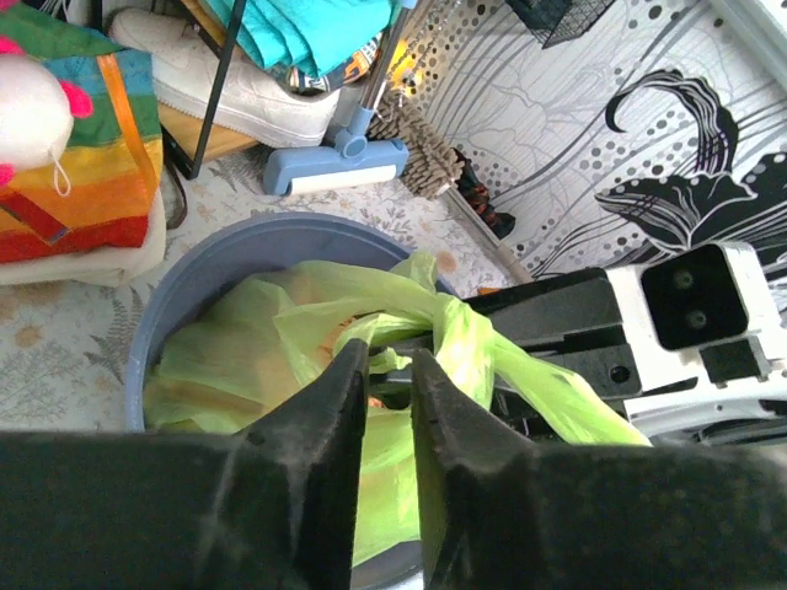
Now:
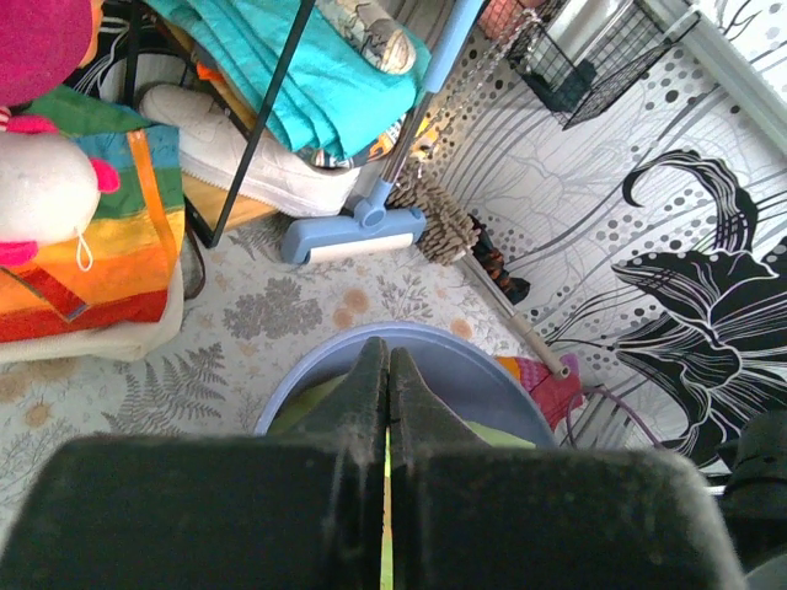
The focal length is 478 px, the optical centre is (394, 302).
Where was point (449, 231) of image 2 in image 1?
[432, 163]
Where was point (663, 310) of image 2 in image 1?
[645, 237]
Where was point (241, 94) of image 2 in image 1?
[209, 6]
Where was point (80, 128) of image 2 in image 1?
[48, 51]
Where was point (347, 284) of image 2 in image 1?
[330, 216]
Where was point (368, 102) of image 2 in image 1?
[340, 16]
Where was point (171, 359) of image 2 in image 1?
[156, 286]
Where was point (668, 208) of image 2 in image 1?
[650, 132]
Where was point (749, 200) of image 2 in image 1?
[730, 119]
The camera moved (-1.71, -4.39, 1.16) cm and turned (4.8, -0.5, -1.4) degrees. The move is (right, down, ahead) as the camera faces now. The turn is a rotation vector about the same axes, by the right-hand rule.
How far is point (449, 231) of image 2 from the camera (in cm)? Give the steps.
In image 1: (432, 163)
Lens distortion: small
Corrected for the turn = (432, 163) rotated by (-4.8, 0.5, 1.4) degrees = (438, 206)
Parallax in y = 206 - 231 = -25 px
Pixels from centre = 206 - 302 = -96 px
Depth = (focal length * move down - pixels from centre * move ahead) / parallax = (478 * (-4.39) - (-96) * 1.16) / (-25) = (-2098.42 - (-111.36)) / (-25) = -1987.06 / (-25) = 79.5 cm
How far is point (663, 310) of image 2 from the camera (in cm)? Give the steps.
In image 1: (645, 237)
Lens distortion: small
Corrected for the turn = (645, 237) rotated by (-4.8, 0.5, 1.4) degrees = (650, 283)
Parallax in y = 283 - 310 = -27 px
Pixels from centre = 283 - 302 = -19 px
Depth = (focal length * move down - pixels from centre * move ahead) / parallax = (478 * (-4.39) - (-19) * 1.16) / (-27) = (-2098.42 - (-22.04)) / (-27) = -2076.38 / (-27) = 76.9 cm
